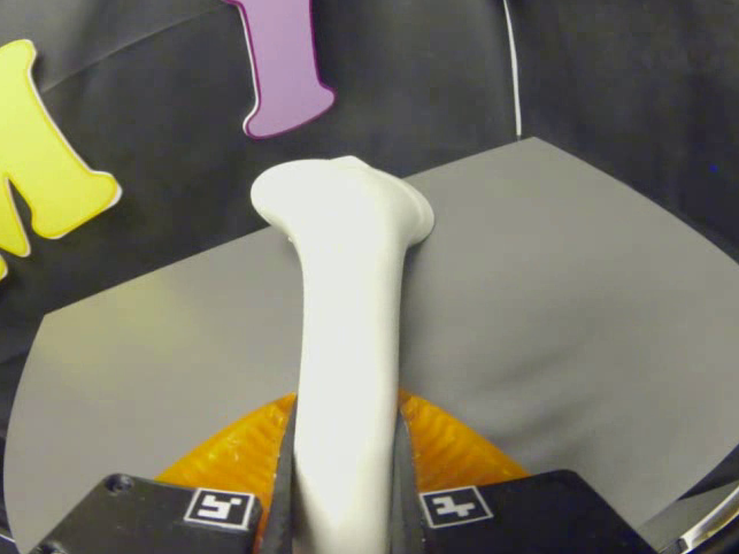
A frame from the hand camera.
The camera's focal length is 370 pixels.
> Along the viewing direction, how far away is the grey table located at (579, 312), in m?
0.167 m.
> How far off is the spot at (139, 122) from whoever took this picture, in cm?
37.5 cm.
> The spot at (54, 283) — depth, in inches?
16.2 in.
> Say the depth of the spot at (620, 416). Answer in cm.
11.9 cm.
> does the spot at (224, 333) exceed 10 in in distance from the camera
No.
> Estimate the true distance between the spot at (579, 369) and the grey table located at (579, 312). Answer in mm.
38 mm.
